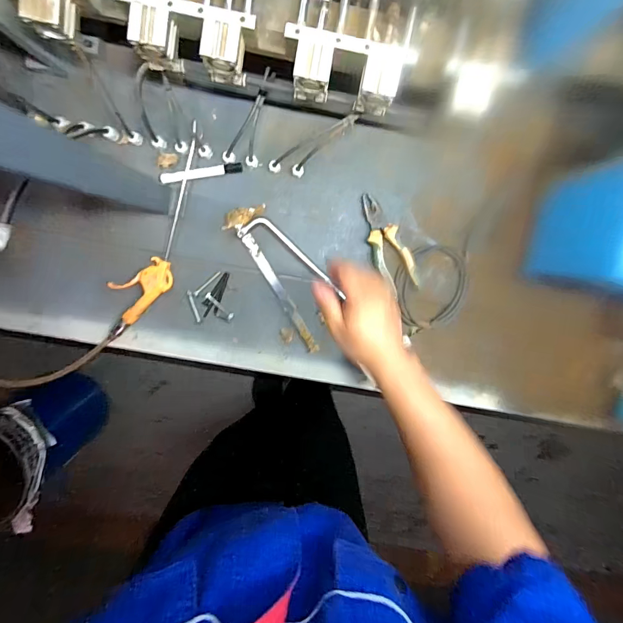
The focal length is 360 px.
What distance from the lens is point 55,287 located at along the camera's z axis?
669 millimetres

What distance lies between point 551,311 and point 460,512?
0.605 metres

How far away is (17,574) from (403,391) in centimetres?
115.1

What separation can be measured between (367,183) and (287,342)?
32.2 cm

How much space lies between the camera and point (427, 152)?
23.43 inches

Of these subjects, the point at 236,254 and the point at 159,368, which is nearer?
the point at 236,254

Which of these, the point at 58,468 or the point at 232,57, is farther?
the point at 58,468

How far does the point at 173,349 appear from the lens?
0.701 metres

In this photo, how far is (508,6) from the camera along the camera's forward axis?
44.9 cm

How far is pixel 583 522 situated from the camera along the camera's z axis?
1.028 metres

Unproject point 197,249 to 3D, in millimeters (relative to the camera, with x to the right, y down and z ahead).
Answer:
(-204, -110, 649)

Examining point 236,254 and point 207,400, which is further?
point 207,400

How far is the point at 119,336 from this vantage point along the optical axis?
680mm

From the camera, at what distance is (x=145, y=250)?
2.224 feet

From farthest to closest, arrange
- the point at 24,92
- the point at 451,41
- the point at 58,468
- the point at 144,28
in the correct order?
1. the point at 58,468
2. the point at 24,92
3. the point at 451,41
4. the point at 144,28

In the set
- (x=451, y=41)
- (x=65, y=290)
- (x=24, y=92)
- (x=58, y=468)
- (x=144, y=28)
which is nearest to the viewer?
(x=144, y=28)

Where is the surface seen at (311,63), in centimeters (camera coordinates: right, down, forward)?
(0.0, -30.1, 44.2)

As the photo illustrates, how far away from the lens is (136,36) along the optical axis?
0.436 m

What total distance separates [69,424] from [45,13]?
3.497 feet

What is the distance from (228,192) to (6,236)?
1.046ft

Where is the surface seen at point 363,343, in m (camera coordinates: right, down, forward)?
(0.061, 0.037, 0.424)

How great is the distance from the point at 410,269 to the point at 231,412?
3.352ft

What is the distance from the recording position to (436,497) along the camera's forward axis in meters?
0.368
